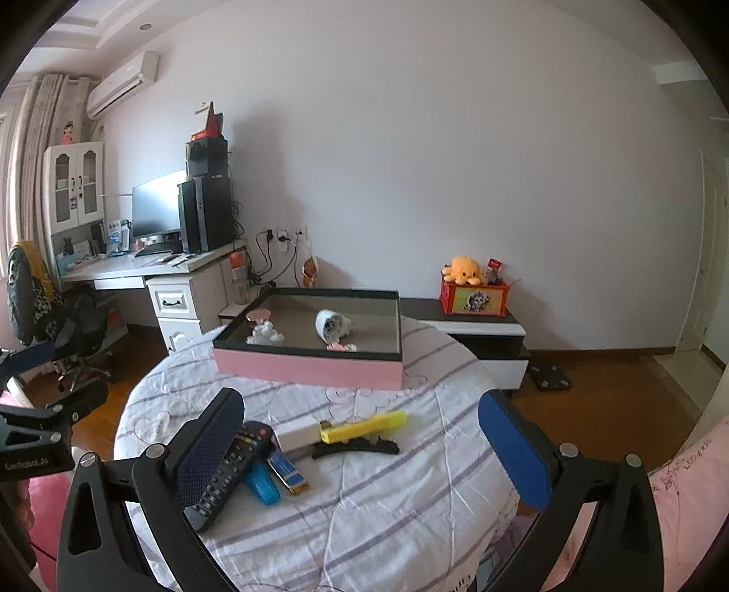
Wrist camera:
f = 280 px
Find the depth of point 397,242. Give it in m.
It's 1.418 m away.
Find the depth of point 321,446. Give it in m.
It's 0.275 m away.
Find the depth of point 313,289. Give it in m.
It's 0.577 m away.
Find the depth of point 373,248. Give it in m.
It's 1.444 m away.
